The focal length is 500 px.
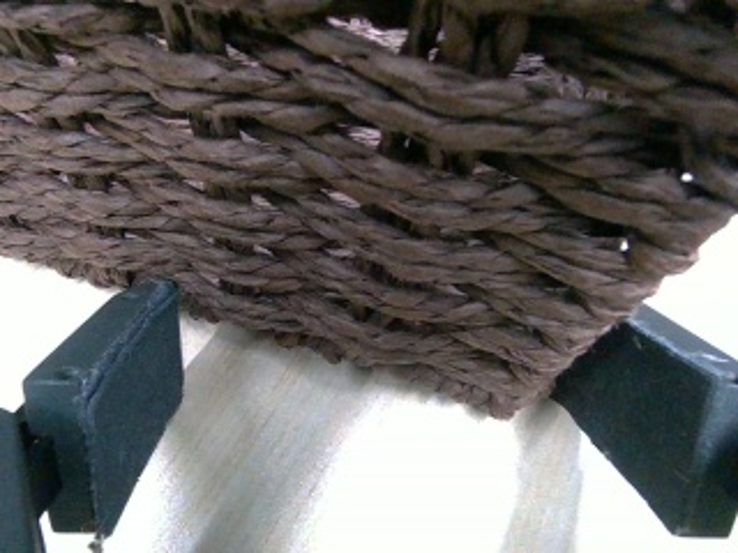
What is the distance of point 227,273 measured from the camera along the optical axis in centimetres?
8.2

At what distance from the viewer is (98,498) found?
57 millimetres

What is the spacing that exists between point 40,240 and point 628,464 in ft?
0.35

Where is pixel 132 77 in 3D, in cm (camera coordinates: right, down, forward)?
(-2.9, -2.4, 5.8)

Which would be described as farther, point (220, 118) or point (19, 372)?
point (19, 372)

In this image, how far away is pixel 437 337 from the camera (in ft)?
0.27

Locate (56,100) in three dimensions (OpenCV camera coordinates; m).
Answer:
(-0.041, -0.023, 0.063)

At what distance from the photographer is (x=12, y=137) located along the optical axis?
0.07 metres

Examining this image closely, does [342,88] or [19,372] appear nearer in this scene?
[342,88]

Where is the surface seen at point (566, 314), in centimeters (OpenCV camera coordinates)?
(2.5, 0.5, 6.5)

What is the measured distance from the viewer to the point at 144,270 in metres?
0.09

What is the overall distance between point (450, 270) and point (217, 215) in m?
0.03

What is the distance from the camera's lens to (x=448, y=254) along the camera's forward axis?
0.213 feet

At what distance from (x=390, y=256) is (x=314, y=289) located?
0.060 ft

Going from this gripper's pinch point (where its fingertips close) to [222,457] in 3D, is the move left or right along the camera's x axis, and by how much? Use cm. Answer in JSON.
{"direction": "left", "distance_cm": 2.6}

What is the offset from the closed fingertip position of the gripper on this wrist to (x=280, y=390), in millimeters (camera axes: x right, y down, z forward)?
(-16, 15, -17)

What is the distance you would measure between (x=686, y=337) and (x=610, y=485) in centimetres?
3.4

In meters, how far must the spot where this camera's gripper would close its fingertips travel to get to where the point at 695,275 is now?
0.07

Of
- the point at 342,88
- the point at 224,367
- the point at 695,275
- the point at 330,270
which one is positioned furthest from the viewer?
the point at 695,275

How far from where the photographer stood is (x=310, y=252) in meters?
0.07

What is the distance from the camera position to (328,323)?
0.274 ft

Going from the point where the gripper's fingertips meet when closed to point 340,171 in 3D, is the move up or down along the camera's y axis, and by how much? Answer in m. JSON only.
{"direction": "up", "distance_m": 0.020}

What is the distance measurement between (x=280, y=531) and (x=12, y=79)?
3.33 inches

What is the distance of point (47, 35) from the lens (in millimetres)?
58

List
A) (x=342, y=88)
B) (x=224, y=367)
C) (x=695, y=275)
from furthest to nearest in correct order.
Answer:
1. (x=695, y=275)
2. (x=224, y=367)
3. (x=342, y=88)

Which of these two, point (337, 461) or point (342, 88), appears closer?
point (342, 88)
